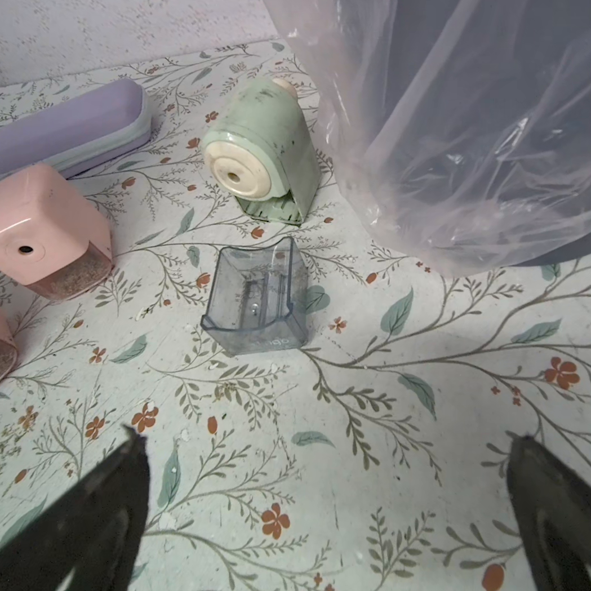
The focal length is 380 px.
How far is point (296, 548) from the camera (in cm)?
18.4
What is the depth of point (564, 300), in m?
0.22
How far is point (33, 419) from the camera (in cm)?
25.9
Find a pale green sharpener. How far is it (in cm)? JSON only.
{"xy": [255, 145], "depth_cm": 23.4}
